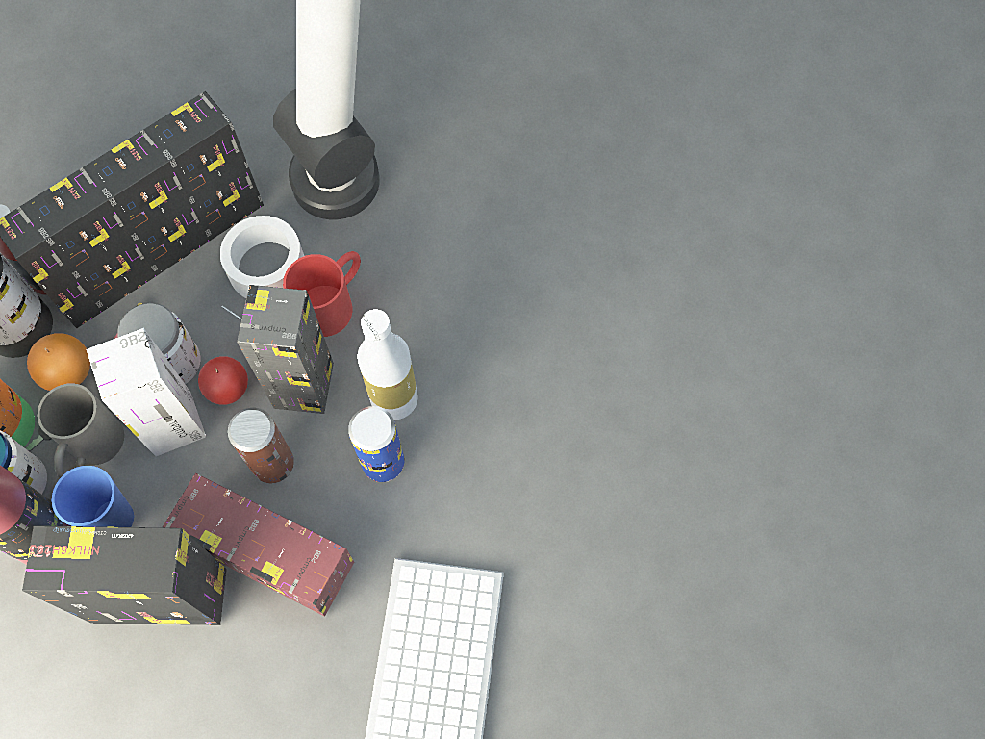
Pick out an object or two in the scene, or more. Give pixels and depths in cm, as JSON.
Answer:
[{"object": "mug", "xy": [325, 287], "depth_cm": 145.0}]

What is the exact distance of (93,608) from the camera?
3.927ft

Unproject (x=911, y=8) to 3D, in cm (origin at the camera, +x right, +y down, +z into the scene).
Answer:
(61.5, -53.0, 161.9)

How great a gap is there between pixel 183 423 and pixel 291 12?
0.669 metres

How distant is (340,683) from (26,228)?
0.634 metres

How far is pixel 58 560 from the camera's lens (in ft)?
3.661

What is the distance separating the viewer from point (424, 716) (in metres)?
1.235

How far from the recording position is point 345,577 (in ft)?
4.295

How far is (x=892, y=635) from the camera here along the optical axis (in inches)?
50.45

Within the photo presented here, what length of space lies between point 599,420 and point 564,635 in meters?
0.269

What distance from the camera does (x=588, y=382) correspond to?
1402 millimetres

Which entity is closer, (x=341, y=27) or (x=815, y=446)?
(x=341, y=27)

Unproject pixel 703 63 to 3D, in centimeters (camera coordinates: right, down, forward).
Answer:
(30.3, -44.0, 158.5)

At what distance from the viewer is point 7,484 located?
1157 millimetres

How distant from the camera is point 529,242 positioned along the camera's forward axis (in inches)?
58.20

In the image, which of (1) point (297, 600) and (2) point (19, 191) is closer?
(1) point (297, 600)

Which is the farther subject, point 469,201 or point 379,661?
point 469,201

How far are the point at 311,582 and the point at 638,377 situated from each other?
0.481 meters
